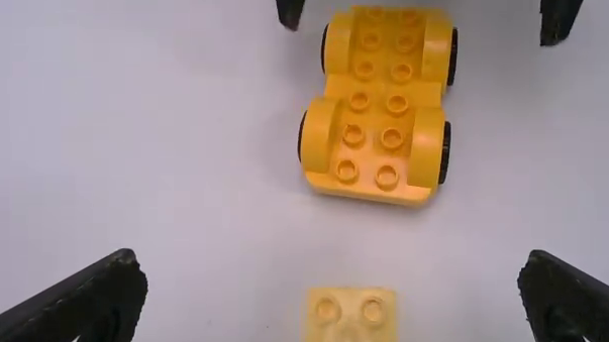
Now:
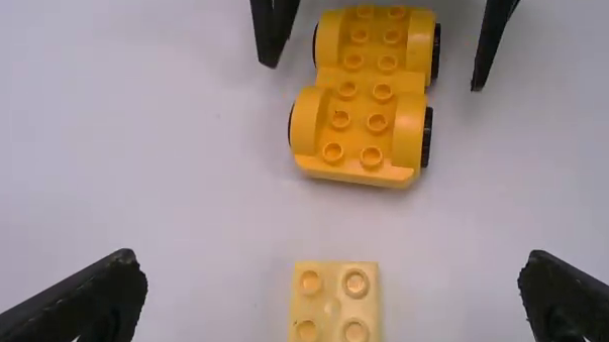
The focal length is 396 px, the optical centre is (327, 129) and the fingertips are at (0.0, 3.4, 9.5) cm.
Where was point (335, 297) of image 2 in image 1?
[352, 325]
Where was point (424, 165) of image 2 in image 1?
[441, 182]
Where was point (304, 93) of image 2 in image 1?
[314, 104]
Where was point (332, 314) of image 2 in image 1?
out of view
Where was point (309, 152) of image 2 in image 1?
[321, 169]
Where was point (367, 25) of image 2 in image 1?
[378, 30]
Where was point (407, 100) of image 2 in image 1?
[424, 115]
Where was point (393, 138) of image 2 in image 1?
[410, 157]
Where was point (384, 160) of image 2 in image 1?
[400, 180]
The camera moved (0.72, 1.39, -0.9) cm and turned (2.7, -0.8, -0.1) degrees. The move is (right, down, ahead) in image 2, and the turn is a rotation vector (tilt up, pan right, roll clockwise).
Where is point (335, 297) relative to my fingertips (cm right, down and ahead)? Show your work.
Match in image 1: (352, 325)
Lens distortion: small
Corrected for the turn = (352, 325) rotated by (-2.7, 0.8, 0.1) degrees = (358, 349)
Disparity in y = 349 - 297 = 52 px
Pixels from centre = 349 - 129 = 220 px
Depth = (focal length × move down - pixels from centre × move ahead) / disparity = (396 × 1.39 - 220 × (-0.9)) / 52 = (550.44 - (-198)) / 52 = 748.44 / 52 = 14.4 cm
Right of the camera = (x - centre x) × depth / focal length = (335 - 327) × 14.4 / 396 = 0.3 cm
Down from the camera = (y - centre y) × depth / focal length = (297 - 129) × 14.4 / 396 = 6.1 cm
From the fingertips = (right, down, depth) - fingertips = (0.3, 6.1, 14.4) - (0.0, 3.4, 9.5) = (0.3, 2.7, 4.9) cm
Would closing now pinch that exact spot? no
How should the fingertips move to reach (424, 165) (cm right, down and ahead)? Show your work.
Match in image 1: (441, 182)
Lens distortion: small
Corrected for the turn = (441, 182) rotated by (-2.7, 0.8, 0.1) degrees = (448, 202)
Disparity in y = 202 - 165 = 37 px
Pixels from centre = 202 - 129 = 73 px
Depth = (focal length × move down - pixels from centre × move ahead) / disparity = (396 × 1.39 - 73 × (-0.9)) / 37 = (550.44 - (-65.7)) / 37 = 616.14 / 37 = 16.7 cm
Right of the camera = (x - centre x) × depth / focal length = (424 - 327) × 16.7 / 396 = 4.1 cm
Down from the camera = (y - centre y) × depth / focal length = (165 - 129) × 16.7 / 396 = 1.5 cm
From the fingertips = (right, down, depth) - fingertips = (4.1, 1.5, 16.7) - (0.0, 3.4, 9.5) = (4.1, -1.9, 7.2) cm
Would closing now pinch that exact spot? no
